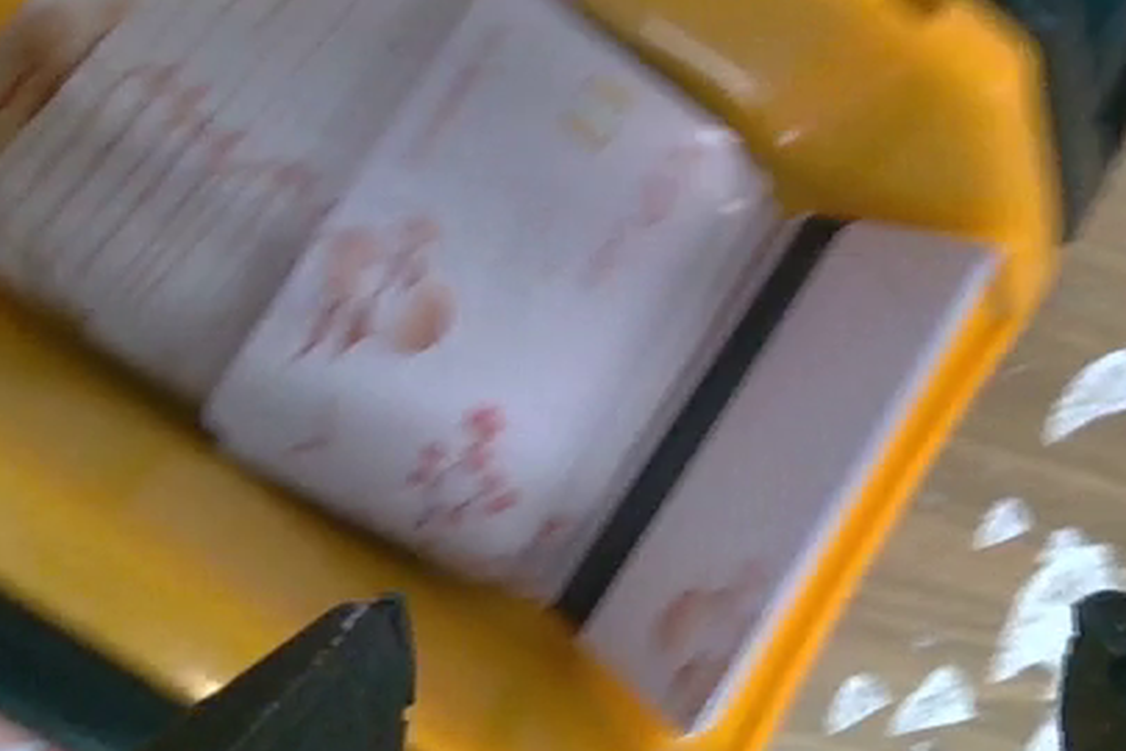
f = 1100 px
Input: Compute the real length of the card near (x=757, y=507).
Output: 86 millimetres
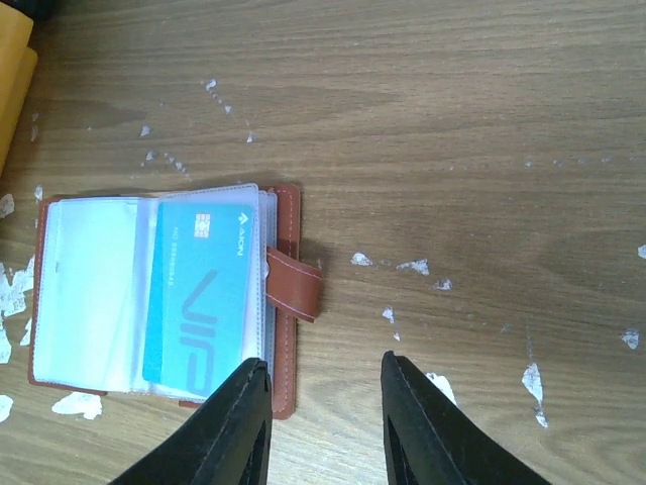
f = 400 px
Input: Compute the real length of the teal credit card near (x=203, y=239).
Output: 84 millimetres
